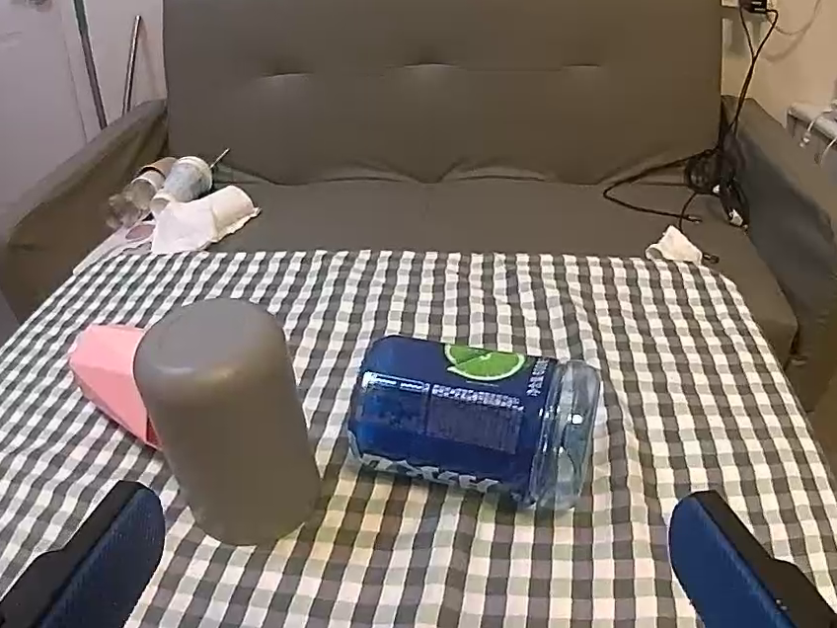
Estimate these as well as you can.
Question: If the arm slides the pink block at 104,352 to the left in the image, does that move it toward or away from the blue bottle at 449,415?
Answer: away from

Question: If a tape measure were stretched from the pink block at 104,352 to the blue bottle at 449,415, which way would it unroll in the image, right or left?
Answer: right

